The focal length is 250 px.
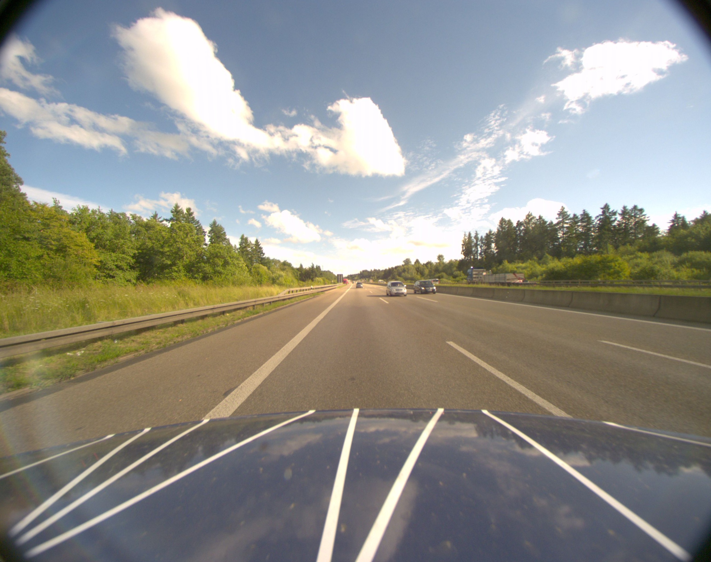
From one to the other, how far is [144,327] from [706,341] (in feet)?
46.7

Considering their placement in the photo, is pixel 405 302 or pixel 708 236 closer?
pixel 405 302

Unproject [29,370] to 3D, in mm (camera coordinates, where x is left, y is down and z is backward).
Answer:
(5995, 1582, -4571)

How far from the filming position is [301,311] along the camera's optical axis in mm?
14832

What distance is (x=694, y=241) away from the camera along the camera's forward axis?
79.5 m

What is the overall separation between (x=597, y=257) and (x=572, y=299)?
116ft

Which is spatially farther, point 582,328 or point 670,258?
point 670,258

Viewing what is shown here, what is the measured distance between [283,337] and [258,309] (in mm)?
7223

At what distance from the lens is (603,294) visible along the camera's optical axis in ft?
35.8

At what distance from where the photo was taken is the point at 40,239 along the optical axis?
32544mm

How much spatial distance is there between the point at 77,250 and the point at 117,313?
36.7m

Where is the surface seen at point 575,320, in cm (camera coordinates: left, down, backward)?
(-826, 137, -945)

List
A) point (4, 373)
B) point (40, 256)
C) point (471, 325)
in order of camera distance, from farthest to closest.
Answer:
point (40, 256)
point (471, 325)
point (4, 373)

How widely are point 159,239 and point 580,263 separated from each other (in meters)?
96.8

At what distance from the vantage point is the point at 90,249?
119ft

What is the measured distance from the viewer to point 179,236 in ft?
192

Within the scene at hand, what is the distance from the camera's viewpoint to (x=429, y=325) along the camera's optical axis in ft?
29.8

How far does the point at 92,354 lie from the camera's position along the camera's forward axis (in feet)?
18.0

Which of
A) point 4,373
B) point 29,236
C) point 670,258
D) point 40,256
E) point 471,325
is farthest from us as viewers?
point 670,258

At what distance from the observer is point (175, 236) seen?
5685 centimetres

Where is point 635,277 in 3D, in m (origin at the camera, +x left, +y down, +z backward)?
(-32.73, -0.69, -29.31)

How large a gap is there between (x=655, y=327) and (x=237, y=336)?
520 inches
